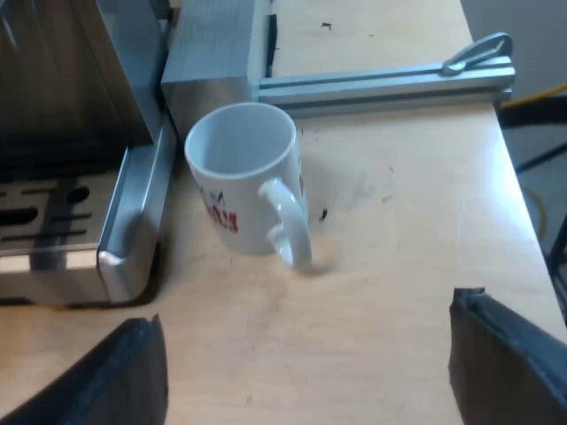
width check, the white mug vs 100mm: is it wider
No.
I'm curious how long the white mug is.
Approx. 117mm.
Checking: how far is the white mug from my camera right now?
Approx. 439mm.
